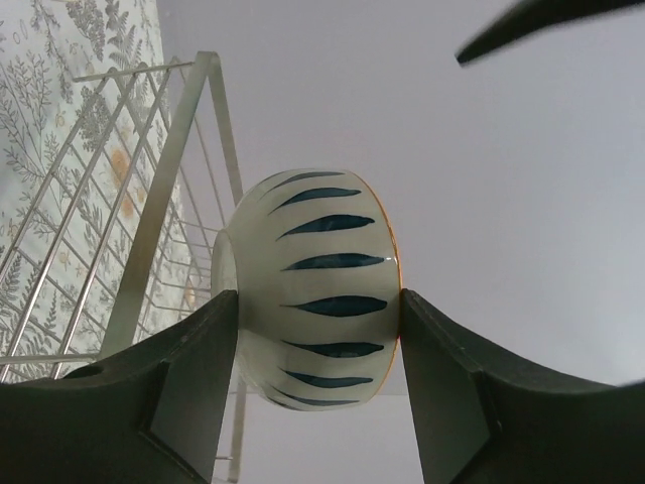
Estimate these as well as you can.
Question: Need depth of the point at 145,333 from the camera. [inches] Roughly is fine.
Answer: ~19 inches

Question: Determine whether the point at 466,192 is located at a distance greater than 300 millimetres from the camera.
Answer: yes

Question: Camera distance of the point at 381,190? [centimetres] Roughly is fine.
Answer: ~65 centimetres

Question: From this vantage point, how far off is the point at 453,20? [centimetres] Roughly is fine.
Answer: ~55 centimetres

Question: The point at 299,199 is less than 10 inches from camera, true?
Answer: yes

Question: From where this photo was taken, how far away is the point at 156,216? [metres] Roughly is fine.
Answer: ~0.22 metres

